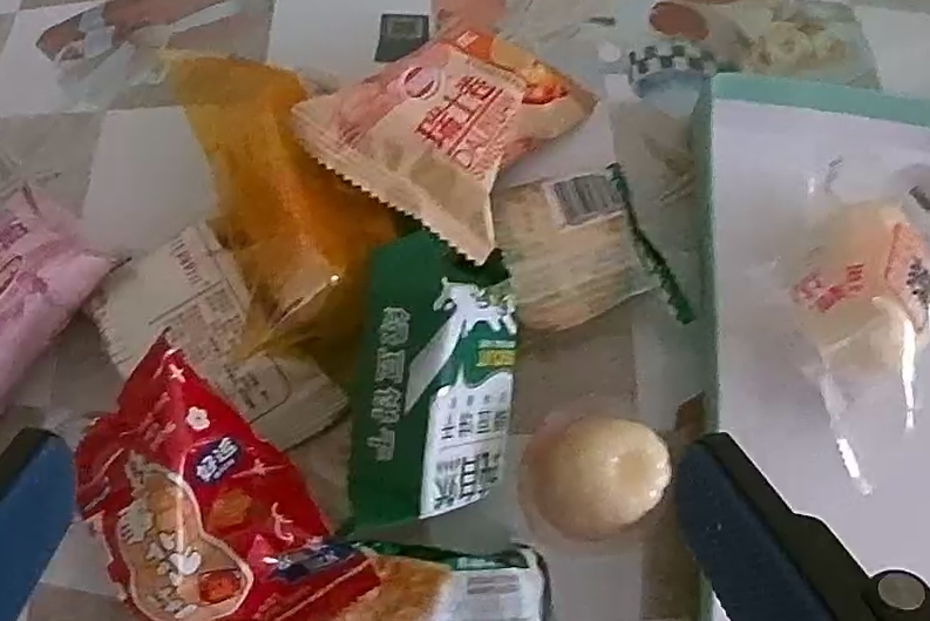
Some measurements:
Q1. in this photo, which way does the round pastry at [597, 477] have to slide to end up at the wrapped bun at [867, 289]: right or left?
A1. right

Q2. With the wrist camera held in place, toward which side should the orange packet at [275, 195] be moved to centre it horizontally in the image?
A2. right

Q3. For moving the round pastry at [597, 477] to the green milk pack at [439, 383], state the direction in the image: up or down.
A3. up

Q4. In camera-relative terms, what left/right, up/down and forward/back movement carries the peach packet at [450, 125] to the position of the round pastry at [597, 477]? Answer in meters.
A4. 0.037 m to the right, 0.094 m down and 0.026 m back

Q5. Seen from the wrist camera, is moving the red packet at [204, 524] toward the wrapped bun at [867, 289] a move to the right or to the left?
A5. right

